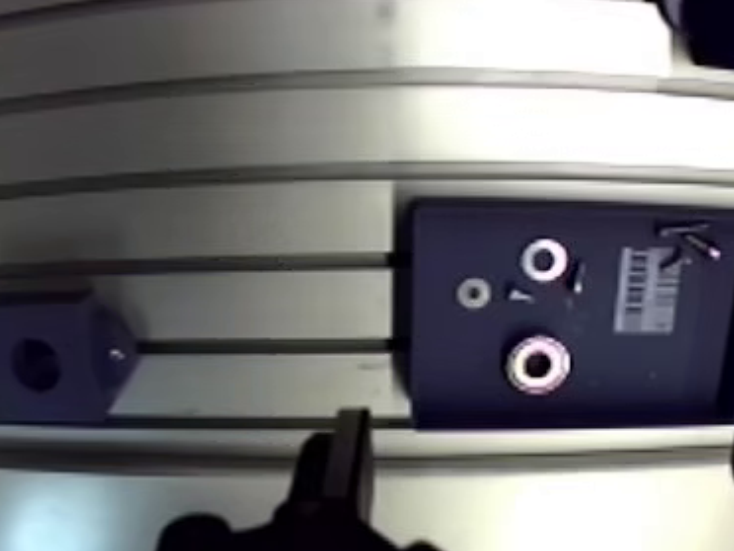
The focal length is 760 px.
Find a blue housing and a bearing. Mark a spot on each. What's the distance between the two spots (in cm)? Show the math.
Blue housing: at (38, 358), depth ≈ 41.7 cm
Bearing: at (539, 366), depth ≈ 43.1 cm
Difference in the image plane ≈ 30.0 cm
Depth difference = 43.1 - 41.7 = 1.4 cm
Total distance = √(difference in the image plane² + depth difference²) = √(30.0² + 1.4²) = 30.0 cm
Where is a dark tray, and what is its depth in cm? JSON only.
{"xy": [719, 342], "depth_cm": 43.1}
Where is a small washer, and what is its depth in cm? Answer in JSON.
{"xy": [472, 297], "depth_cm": 41.5}
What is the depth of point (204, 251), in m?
0.409
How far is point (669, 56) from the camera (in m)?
0.376
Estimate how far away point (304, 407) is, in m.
0.447
